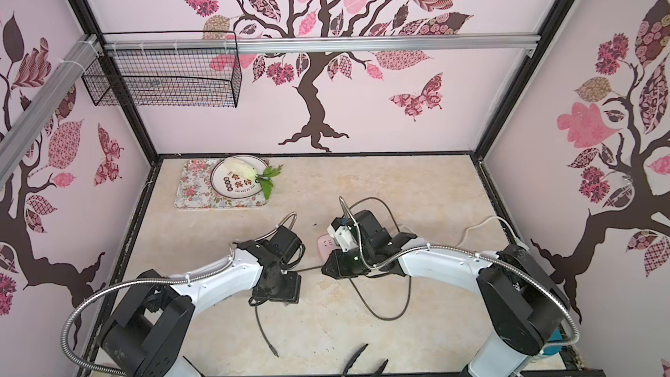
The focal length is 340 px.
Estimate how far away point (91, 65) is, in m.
0.86
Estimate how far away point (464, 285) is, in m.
0.55
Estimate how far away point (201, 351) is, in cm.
82.7
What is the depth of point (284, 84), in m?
1.07
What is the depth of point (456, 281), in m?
0.56
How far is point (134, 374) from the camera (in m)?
0.43
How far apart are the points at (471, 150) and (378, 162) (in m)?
0.36
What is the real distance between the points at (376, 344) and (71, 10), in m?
1.10
